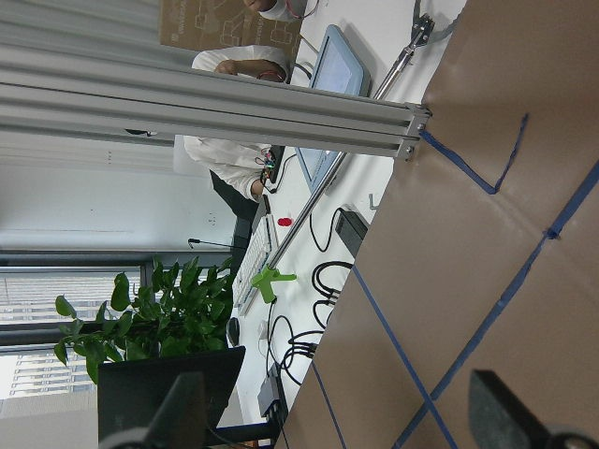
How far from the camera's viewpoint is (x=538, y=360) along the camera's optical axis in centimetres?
38.3

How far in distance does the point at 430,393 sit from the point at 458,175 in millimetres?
257

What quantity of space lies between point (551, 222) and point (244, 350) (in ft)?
2.618

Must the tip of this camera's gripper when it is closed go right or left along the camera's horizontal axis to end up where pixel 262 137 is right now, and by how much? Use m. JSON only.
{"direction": "left", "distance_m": 0.054}

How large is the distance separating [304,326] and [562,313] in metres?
0.742

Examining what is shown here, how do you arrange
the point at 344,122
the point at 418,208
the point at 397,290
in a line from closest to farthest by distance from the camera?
the point at 344,122 → the point at 418,208 → the point at 397,290

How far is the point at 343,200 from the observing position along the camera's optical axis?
34.74 inches

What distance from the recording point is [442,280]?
0.500 m

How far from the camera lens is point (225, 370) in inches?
40.86

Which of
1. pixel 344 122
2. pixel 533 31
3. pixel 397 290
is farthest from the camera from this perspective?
pixel 397 290

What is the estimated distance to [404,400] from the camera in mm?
559

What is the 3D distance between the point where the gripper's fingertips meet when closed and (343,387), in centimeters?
58.7

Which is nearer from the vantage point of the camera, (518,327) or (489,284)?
(518,327)

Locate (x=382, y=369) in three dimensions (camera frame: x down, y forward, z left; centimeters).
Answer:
(20.3, 60.8, -11.3)

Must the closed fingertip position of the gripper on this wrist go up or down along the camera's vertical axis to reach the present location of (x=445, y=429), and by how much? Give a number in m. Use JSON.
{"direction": "down", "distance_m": 0.173}

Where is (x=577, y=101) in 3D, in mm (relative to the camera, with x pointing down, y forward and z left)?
(-102, 357, -228)

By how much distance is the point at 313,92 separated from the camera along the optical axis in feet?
1.536

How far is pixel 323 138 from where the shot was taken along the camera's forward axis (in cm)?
49.5

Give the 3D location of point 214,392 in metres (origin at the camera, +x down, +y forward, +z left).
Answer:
(0.417, 1.081, 0.215)

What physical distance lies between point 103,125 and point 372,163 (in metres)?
0.490

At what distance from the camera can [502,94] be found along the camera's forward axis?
429 mm

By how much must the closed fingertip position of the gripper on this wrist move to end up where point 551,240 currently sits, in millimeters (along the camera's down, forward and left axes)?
(-44, 215, -204)

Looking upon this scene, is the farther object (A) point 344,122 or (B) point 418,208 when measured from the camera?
(B) point 418,208

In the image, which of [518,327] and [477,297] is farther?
[477,297]

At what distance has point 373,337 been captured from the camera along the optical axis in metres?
0.628

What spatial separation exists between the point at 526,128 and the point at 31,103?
17.74 inches

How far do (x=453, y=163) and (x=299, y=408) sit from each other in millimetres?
610
